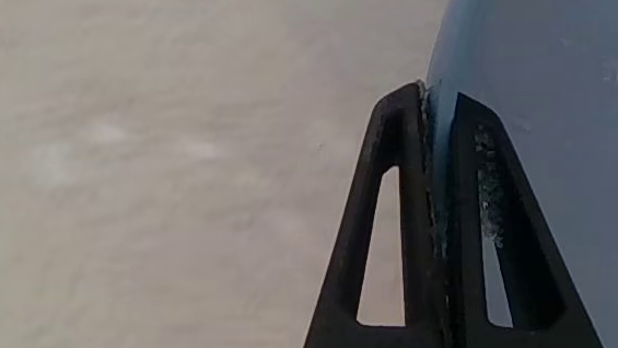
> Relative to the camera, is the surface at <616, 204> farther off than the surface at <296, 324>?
No.
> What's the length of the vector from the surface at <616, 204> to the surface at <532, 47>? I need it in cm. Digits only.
5.0
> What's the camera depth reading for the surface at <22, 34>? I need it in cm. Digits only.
26.4
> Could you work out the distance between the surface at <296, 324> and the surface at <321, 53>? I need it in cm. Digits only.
10.8
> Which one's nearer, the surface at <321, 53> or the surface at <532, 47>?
surface at <532, 47>
